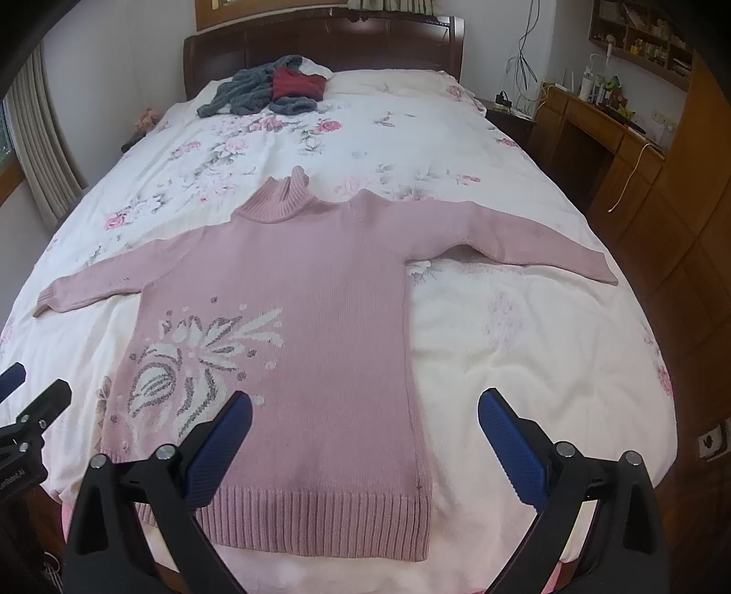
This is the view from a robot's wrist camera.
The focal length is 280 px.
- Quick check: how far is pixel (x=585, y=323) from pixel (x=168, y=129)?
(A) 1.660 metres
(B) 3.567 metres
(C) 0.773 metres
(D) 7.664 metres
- A
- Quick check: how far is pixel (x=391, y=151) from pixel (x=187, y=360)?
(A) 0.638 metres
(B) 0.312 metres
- A
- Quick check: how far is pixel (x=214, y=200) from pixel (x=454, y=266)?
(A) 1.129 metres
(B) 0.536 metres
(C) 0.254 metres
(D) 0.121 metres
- B
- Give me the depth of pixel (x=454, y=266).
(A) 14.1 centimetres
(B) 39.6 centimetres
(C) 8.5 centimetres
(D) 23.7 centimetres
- B
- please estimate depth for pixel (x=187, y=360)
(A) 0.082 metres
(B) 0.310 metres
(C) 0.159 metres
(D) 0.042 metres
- B
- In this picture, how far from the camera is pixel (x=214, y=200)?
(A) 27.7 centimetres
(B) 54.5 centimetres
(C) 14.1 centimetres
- B
